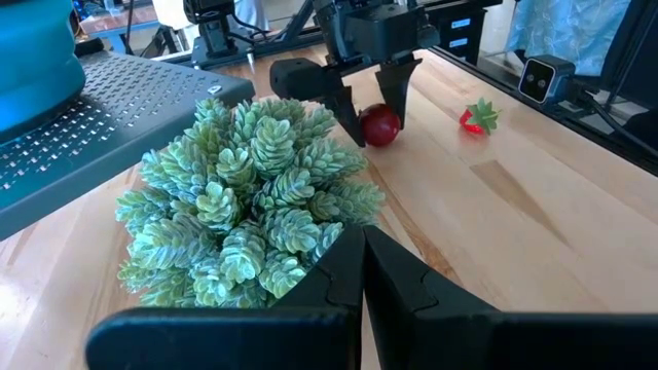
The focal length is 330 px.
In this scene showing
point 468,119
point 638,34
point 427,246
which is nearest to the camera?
point 427,246

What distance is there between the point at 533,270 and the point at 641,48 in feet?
7.462

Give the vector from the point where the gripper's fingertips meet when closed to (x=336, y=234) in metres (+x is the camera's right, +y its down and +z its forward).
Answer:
(-0.007, 0.003, 0.049)

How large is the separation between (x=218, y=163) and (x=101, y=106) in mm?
140

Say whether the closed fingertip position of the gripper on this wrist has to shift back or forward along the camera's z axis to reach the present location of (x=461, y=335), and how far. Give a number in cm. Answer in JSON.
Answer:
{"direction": "back", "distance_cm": 6.7}

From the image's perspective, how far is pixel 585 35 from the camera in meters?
2.084

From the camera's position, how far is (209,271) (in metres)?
0.150

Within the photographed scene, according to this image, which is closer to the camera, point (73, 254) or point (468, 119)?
point (73, 254)

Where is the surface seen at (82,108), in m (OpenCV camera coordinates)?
(-0.180, -0.058, 0.239)

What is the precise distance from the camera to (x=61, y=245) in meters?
0.346

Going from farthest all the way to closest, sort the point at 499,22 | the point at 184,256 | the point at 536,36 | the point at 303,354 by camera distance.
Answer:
1. the point at 499,22
2. the point at 536,36
3. the point at 184,256
4. the point at 303,354

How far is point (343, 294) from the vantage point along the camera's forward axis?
0.206 feet

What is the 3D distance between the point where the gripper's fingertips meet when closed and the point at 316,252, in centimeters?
5.1

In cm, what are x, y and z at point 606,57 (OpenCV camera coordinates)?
(166.8, -79.8, 200.0)

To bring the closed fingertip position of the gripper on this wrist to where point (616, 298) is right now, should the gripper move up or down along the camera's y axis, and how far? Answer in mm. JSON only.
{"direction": "down", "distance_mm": 57}

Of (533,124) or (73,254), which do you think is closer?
(73,254)

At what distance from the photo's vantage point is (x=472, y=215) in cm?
30.3

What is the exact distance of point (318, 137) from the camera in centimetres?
19.5

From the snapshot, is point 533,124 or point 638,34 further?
point 638,34

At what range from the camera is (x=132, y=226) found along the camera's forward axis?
0.582 feet

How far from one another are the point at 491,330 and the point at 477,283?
0.240 metres

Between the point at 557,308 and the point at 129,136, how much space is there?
0.985 feet

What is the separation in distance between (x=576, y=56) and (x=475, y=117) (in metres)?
2.440

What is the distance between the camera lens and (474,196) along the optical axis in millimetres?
320

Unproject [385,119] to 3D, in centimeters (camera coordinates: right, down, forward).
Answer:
(6.1, -7.8, 37.9)

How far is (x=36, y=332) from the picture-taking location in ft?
0.882

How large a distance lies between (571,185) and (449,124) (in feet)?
0.513
